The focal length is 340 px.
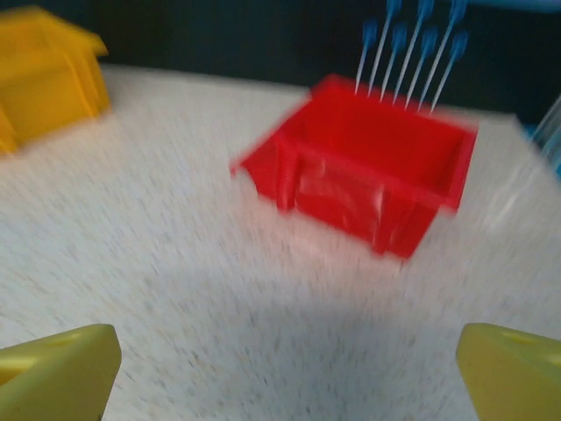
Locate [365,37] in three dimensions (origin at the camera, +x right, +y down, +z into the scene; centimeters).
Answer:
(10.5, -22.0, 42.5)

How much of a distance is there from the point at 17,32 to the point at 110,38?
10.5cm

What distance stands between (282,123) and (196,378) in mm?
200

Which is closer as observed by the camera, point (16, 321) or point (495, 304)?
point (16, 321)

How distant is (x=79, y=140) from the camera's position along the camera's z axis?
362mm

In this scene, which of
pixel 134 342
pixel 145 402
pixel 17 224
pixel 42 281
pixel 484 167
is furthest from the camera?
pixel 484 167

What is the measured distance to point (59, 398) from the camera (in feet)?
0.23

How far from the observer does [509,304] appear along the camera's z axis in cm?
26.7

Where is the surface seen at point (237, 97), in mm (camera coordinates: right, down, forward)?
(-58, -154, 453)

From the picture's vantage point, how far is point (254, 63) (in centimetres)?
46.2

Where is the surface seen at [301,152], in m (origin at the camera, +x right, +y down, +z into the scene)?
(0.014, -0.045, 0.252)

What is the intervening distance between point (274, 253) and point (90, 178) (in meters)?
0.19

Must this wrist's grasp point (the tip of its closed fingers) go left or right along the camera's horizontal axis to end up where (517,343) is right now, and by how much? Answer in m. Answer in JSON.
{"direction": "right", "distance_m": 0.052}

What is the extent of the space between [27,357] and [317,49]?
45.4 centimetres

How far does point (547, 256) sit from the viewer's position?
30.6cm

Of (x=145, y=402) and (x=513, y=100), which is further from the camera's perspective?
(x=513, y=100)

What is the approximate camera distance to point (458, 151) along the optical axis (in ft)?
0.92

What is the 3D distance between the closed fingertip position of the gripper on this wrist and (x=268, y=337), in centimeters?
14.9

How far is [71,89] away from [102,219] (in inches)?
6.36

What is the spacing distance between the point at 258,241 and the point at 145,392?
0.14 meters

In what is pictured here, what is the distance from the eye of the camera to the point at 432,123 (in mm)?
304

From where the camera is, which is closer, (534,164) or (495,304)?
(495,304)

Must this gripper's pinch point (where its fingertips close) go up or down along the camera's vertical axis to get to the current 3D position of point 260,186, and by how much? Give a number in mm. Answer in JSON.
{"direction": "up", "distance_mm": 60}

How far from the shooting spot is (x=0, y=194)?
0.987 ft

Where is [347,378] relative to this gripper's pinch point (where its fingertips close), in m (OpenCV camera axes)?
(0.041, 0.071, 0.126)

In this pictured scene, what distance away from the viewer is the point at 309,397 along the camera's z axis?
0.21m

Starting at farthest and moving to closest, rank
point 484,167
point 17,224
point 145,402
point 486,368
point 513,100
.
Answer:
point 513,100
point 484,167
point 17,224
point 145,402
point 486,368
